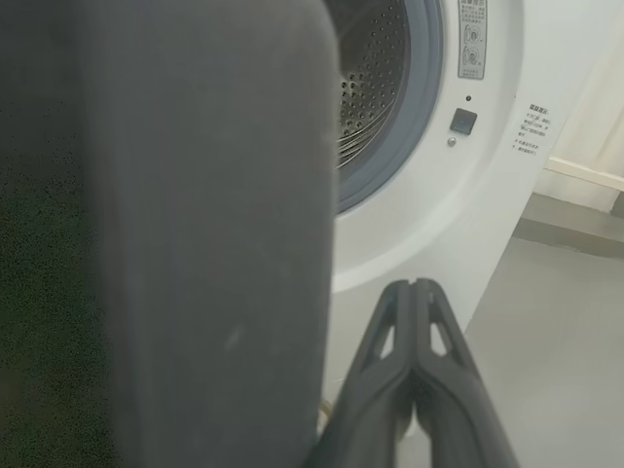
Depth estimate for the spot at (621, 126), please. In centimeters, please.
125.2 cm
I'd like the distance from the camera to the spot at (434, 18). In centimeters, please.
37.7 cm
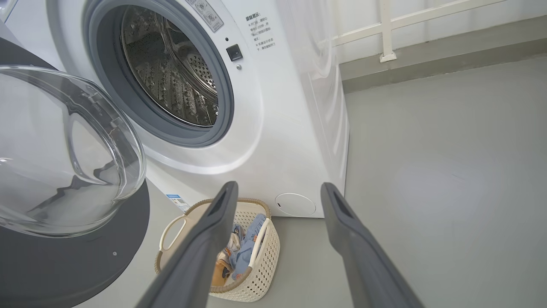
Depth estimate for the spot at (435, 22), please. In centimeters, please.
94.9 cm
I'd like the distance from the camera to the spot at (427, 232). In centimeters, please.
44.7 cm
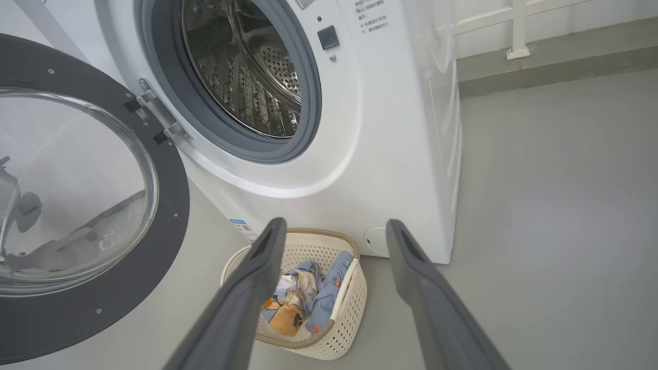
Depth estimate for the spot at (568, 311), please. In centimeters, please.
37.2 cm
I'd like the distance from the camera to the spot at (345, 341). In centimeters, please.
41.6 cm
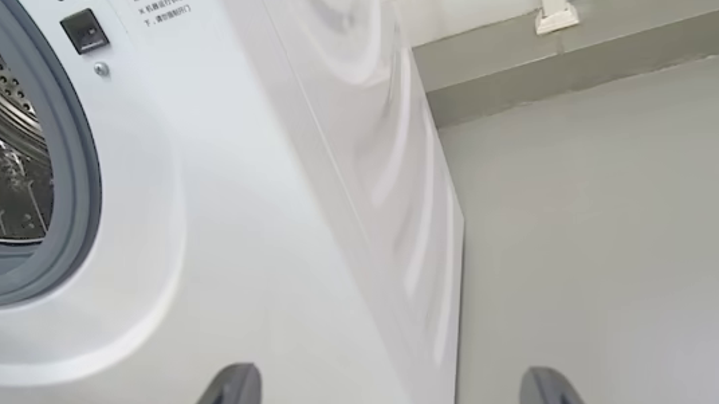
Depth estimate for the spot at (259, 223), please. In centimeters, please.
42.8 cm
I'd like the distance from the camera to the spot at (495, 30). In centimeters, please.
124.1 cm
